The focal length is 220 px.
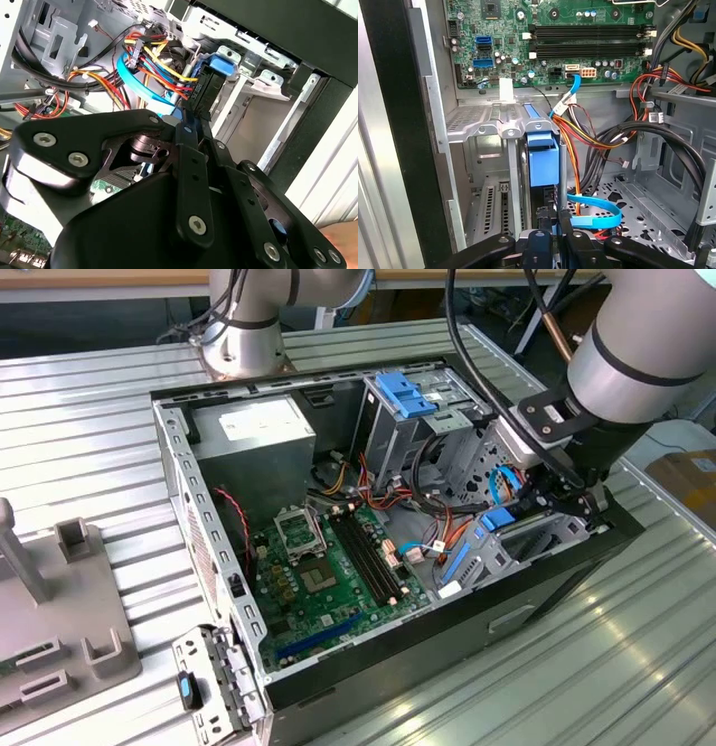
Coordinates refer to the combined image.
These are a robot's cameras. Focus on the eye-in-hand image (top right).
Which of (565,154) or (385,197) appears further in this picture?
(385,197)

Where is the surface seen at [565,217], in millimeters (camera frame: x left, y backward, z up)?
(-18, -140, -51)

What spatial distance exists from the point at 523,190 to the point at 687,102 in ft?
0.666

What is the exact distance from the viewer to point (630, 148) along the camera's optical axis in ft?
1.136

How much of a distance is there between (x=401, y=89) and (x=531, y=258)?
0.105 m

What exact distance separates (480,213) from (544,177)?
0.435ft

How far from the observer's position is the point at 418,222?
0.454 feet

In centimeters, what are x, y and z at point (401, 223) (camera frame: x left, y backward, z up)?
(20.6, -33.4, -13.2)

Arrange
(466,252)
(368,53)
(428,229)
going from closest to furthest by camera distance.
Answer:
(466,252)
(428,229)
(368,53)

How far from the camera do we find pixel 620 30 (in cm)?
27.4

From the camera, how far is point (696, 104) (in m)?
0.227

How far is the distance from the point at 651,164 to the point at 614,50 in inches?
6.17

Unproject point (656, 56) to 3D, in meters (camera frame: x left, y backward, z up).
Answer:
(-0.156, -0.285, 0.104)

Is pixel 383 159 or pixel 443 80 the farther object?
pixel 383 159

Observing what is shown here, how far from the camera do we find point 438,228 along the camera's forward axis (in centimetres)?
14.2

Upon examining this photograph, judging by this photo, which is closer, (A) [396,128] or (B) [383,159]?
(A) [396,128]

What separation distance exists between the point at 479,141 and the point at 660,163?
281mm

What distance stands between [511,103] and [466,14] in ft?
0.371

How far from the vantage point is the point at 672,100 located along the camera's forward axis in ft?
0.855

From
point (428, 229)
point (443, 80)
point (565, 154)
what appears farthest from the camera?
point (443, 80)

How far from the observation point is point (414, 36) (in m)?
0.112

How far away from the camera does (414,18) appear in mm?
111

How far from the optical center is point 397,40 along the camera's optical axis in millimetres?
109
